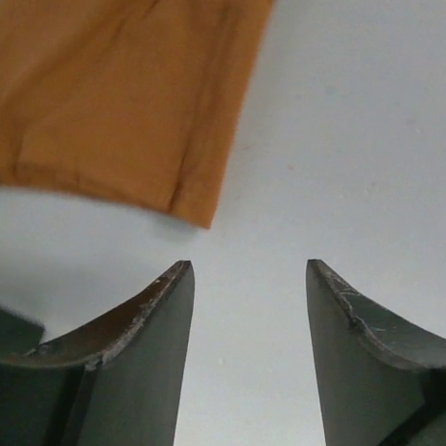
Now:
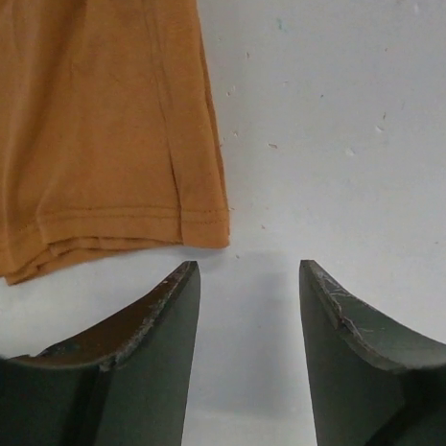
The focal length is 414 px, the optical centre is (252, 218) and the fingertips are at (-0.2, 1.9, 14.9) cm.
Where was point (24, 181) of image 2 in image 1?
[23, 100]
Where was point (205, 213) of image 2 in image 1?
[204, 198]
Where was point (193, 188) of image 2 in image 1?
[200, 175]
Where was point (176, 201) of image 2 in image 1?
[177, 179]
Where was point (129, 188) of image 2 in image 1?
[133, 151]
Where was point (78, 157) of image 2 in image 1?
[89, 105]
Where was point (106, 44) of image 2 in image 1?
[166, 35]
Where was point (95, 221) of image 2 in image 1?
[85, 163]
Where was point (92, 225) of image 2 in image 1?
[80, 166]
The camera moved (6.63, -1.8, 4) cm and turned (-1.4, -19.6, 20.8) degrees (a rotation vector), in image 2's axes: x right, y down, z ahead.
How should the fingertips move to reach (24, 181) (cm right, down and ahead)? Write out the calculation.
Match in image 1: (23, 100)
Lens distortion: small
Without the rotation = (23, 100) rotated by (1.4, 19.6, -20.8) degrees = (156, 160)
Parallax in x = 156 - 24 = 132 px
Pixels from centre = 156 - 252 = -96 px
Depth = (focal length * move right - pixels from centre * move ahead) / parallax = (414 * 6.63 - (-96) * 4) / 132 = (2744.82 - (-384)) / 132 = 3128.82 / 132 = 23.7 cm
Right of the camera = (x - centre x) * depth / focal length = (24 - 252) * 23.7 / 414 = -13.1 cm
Down from the camera = (y - centre y) * depth / focal length = (181 - 218) * 23.7 / 414 = -2.1 cm
Offset = (right, down, depth) - fingertips = (-13.1, -2.1, 23.7) - (-0.2, 1.9, 14.9) = (-12.9, -4.0, 8.8) cm
Is that point where the fingertips would close? no
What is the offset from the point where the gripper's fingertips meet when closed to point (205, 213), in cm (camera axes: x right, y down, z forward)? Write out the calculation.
Match in image 1: (204, 198)
Lens distortion: small
Without the rotation = (204, 198) rotated by (1.4, 19.6, -20.8) degrees = (338, 180)
Parallax in x = 338 - 205 = 133 px
Pixels from centre = 338 - 252 = 86 px
Depth = (focal length * move right - pixels from centre * move ahead) / parallax = (414 * 6.63 - 86 * 4) / 133 = (2744.82 - 344) / 133 = 2400.82 / 133 = 18.1 cm
Right of the camera = (x - centre x) * depth / focal length = (205 - 252) * 18.1 / 414 = -2.1 cm
Down from the camera = (y - centre y) * depth / focal length = (213 - 218) * 18.1 / 414 = -0.2 cm
Offset = (right, down, depth) - fingertips = (-2.1, -0.2, 18.1) - (-0.2, 1.9, 14.9) = (-1.9, -2.1, 3.2) cm
Is that point where the fingertips would close? no
